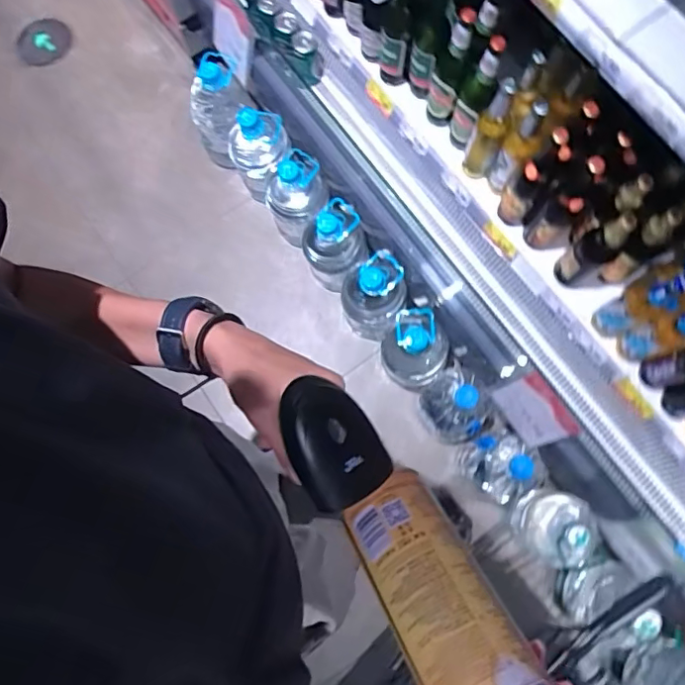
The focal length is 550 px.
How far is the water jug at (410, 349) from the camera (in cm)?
141.7
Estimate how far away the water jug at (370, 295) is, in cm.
145.3
